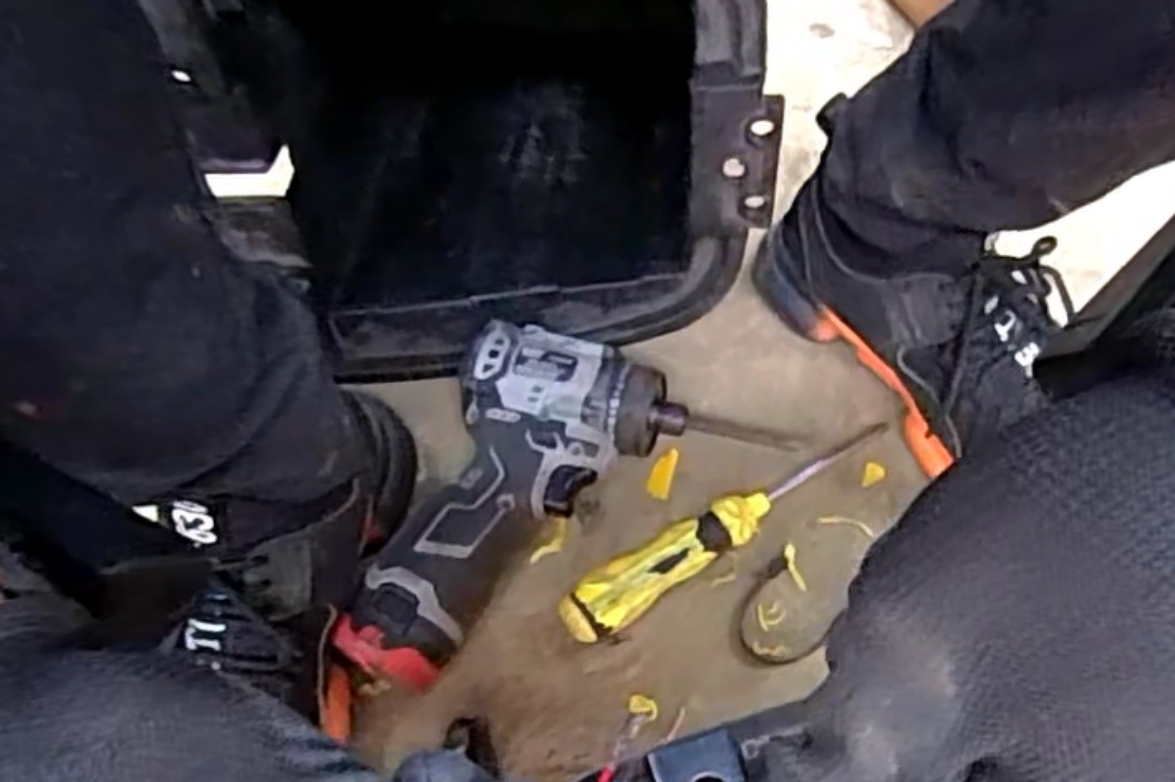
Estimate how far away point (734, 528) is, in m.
0.49
